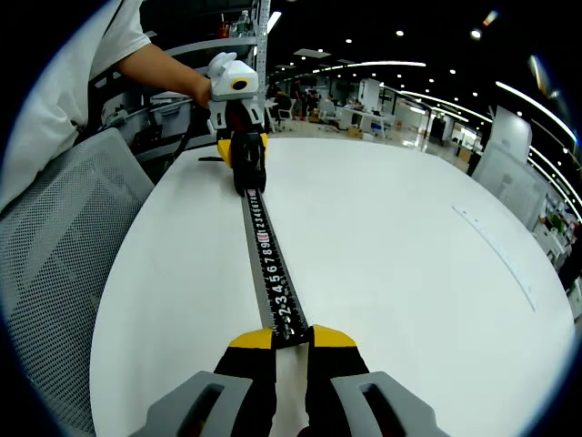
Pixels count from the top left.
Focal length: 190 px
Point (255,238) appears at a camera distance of 19 cm.
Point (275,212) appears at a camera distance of 25 cm.
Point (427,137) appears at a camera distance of 415 cm.
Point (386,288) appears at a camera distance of 16 cm.
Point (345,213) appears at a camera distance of 25 cm.
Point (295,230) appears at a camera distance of 22 cm.
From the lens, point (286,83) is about 447 cm away.
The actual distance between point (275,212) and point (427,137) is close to 618 cm.
